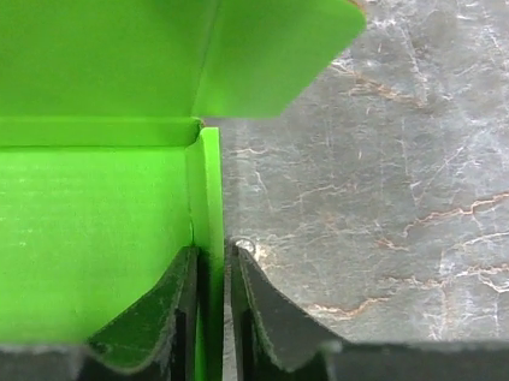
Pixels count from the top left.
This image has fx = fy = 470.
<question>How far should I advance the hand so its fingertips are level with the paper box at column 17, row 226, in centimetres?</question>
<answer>0.7 cm forward.</answer>
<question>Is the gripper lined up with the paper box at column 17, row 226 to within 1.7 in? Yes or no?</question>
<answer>No.</answer>
